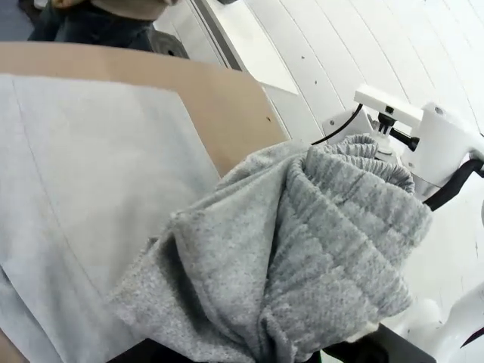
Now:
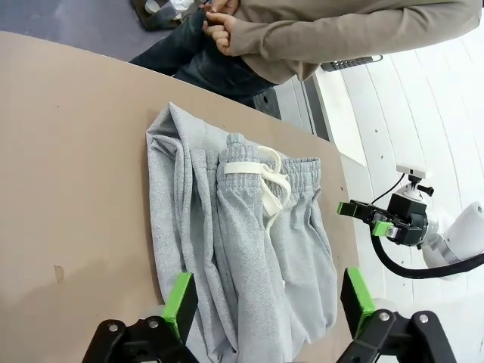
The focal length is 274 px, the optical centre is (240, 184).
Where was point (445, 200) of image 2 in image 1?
hidden
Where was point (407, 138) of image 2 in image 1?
[338, 56]
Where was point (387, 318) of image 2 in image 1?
on the gripper
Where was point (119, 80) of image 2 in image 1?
out of view
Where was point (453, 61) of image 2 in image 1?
out of view
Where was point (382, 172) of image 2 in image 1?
[320, 98]
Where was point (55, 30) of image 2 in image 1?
out of view
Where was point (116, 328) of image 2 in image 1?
on the gripper
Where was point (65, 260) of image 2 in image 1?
out of view
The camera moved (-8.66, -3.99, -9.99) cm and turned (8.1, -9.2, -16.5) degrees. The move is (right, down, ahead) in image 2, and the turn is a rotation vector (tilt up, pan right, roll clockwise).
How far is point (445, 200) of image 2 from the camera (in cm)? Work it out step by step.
Same point in image 1: hidden, so can't triangulate
Estimated depth ~ 141.0 cm
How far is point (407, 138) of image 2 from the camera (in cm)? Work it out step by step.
Same point in image 1: (338, 56)
Lens distortion: too large to triangulate
Estimated depth ~ 152.6 cm
